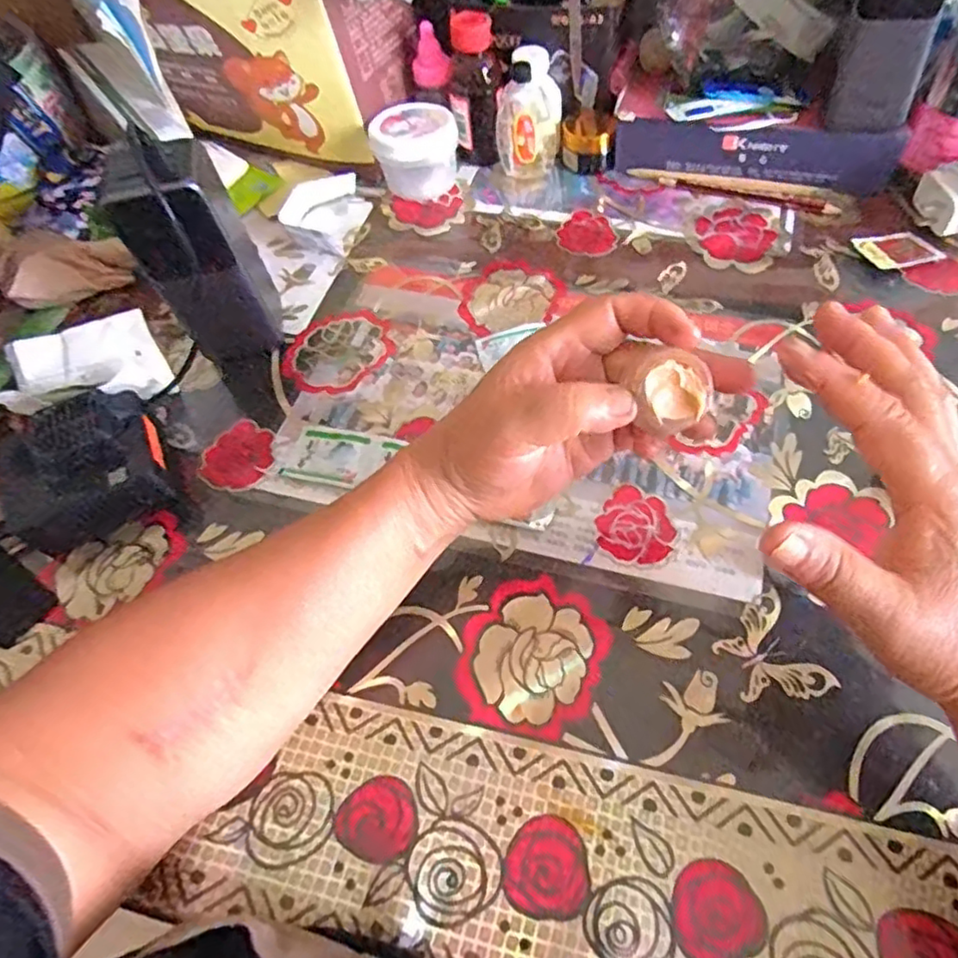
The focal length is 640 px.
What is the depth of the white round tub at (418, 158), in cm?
52.8
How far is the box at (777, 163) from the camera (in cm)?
51.1
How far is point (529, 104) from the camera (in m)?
0.50
